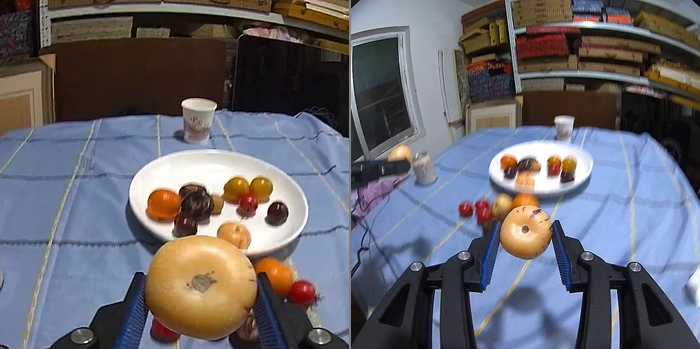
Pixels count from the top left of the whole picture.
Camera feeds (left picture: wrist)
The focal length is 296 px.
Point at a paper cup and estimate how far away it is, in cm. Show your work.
Location: (198, 119)
Edges: (183, 120), (212, 120)
Apparent size = 212 - 183 = 29 px
True size ~ 6.2 cm
Depth = focal length * true size / apparent size = 296 * 6.2 / 29 = 63.3 cm
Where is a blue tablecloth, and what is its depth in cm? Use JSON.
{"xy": [89, 227], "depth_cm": 38.9}
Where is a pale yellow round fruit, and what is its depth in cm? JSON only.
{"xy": [201, 286], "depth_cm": 10.2}
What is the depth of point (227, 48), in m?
1.291
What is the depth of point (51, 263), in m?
0.331
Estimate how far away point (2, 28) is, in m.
1.027
